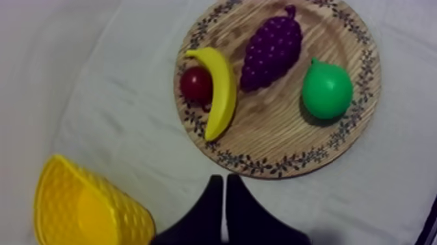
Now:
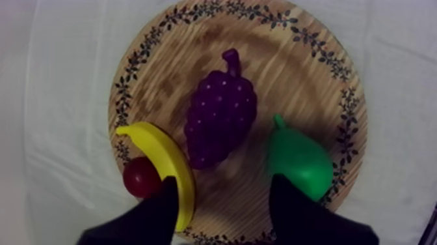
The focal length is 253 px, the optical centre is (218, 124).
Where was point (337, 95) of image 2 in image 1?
[359, 53]
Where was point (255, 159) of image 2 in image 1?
[291, 91]
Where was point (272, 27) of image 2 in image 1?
[319, 6]
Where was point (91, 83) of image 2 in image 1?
[175, 23]
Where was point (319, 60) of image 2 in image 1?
[348, 30]
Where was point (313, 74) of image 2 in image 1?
[343, 38]
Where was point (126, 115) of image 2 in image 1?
[198, 44]
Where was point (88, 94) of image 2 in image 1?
[169, 30]
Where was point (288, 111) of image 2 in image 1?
[322, 60]
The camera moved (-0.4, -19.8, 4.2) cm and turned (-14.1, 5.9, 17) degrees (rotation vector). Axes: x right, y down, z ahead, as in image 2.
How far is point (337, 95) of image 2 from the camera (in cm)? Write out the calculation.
In image 1: (359, 53)
Lens distortion: too large to triangulate
Depth by eye: about 24.9 cm
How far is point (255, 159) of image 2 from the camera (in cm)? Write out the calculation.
In image 1: (291, 91)
Lens distortion: small
With the camera's turn undone = (291, 91) rotated by (14.1, -5.9, -17) degrees = (245, 9)
Disparity in y = 9 - 159 = -150 px
Pixels from centre = 9 - 124 = -115 px
Depth = (focal length * move down - pixels from centre * move ahead) / disparity = (253 * (-19.8) - (-115) * 4.2) / (-150) = (-5009.4 - (-483)) / (-150) = -4526.4 / (-150) = 30.2 cm
